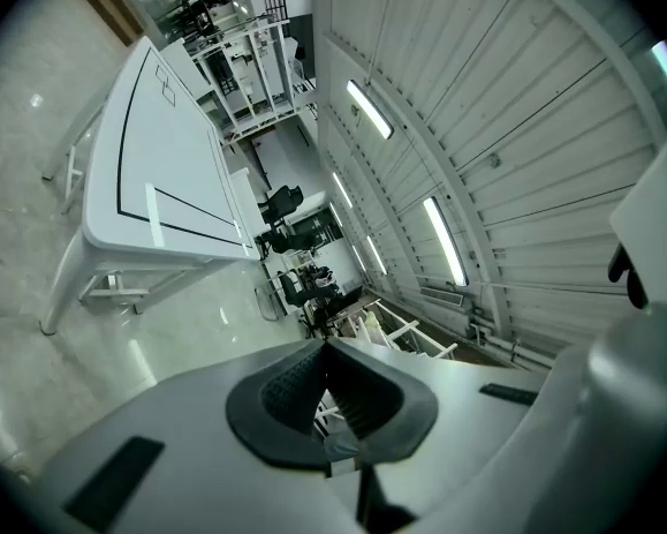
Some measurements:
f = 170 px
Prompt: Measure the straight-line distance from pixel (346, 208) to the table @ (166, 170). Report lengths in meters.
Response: It comes to 4.35 meters.

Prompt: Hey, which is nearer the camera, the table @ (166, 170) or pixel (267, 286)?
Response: The closer one is the table @ (166, 170).

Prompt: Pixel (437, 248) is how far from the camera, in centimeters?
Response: Roughly 287 centimeters from the viewpoint.

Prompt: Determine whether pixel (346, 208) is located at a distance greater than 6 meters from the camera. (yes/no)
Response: no

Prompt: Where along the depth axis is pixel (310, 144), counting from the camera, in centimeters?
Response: Looks like 397 centimeters.

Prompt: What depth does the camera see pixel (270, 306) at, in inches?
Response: 97 inches or so.

